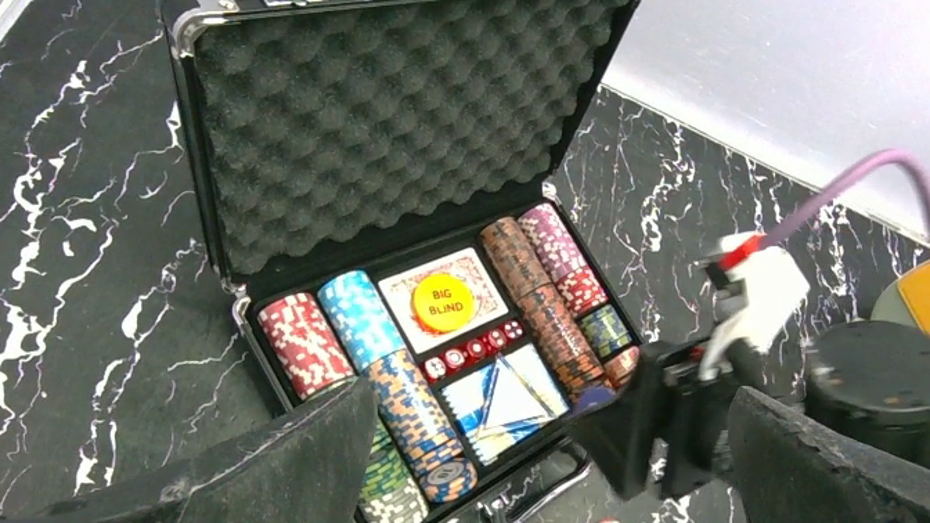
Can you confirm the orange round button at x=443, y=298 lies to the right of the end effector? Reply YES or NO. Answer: NO
